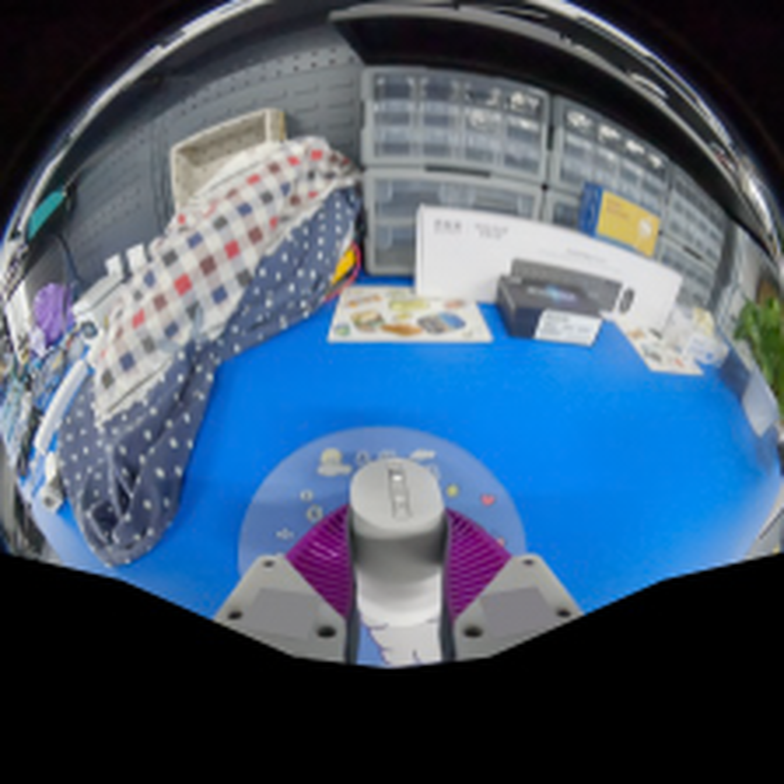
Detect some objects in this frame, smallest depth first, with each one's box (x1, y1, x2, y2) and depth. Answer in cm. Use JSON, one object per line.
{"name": "checkered cloth", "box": [94, 136, 360, 427], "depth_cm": 27.6}
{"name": "black box", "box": [497, 276, 602, 346], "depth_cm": 35.2}
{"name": "white cardboard box", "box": [416, 206, 682, 329], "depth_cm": 39.6}
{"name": "clear plastic drawer cabinet", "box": [364, 168, 542, 276], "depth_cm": 39.8}
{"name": "food picture card", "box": [329, 287, 494, 343], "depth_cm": 42.2}

